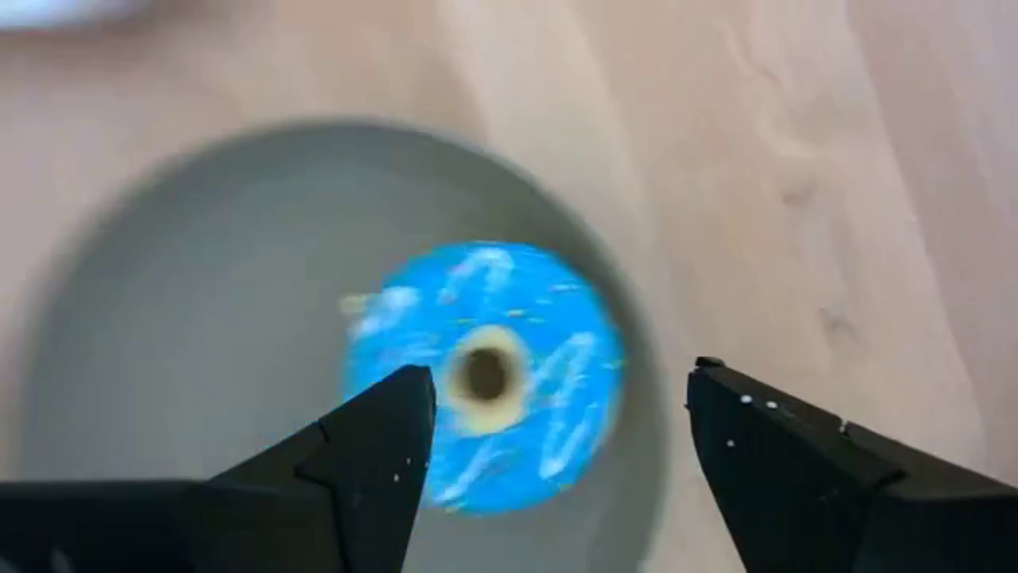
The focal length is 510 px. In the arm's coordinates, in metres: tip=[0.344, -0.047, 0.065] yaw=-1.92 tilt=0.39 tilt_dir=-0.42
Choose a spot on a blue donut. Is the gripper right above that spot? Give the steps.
Blue donut: at (474, 285)
Going straight down, the gripper lands at: (547, 359)
Error right in the image: about -0.020 m
Error up in the image: about 0.020 m
Image right, in the arm's axes = (cos(yaw), sin(yaw)) = (cos(-1.92), sin(-1.92)) = (-0.342, -0.940)
Image up, in the arm's axes = (-sin(yaw), cos(yaw)) = (0.940, -0.342)
Move = error right * image right + error up * image up = -0.020 * (-0.342, -0.940) + 0.020 * (0.940, -0.342) = (0.026, 0.012) m
Goal = tip + move = (0.344, -0.047) + (0.026, 0.012) = (0.370, -0.035) m
Length of the move = sqrt(0.026^2 + 0.012^2) = 0.029 m
Lined up (within 0.02 m)? 0.029 >= 0.02, so no
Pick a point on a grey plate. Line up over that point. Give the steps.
Grey plate: at (185, 358)
Going straight down, the gripper lands at: (547, 359)
Error right in the image: about -0.113 m
Error up in the image: about -0.003 m
Image right, in the arm's axes = (cos(yaw), sin(yaw)) = (cos(-1.92), sin(-1.92)) = (-0.342, -0.940)
Image up, in the arm's axes = (-sin(yaw), cos(yaw)) = (0.940, -0.342)
Move = error right * image right + error up * image up = -0.113 * (-0.342, -0.940) + (-0.003) * (0.940, -0.342) = (0.036, 0.107) m
Goal = tip + move = (0.344, -0.047) + (0.036, 0.107) = (0.380, 0.060) m
Length of the move = sqrt(0.036^2 + 0.107^2) = 0.113 m
Lined up before the move (within 0.02 m)? 0.113 >= 0.02, so no
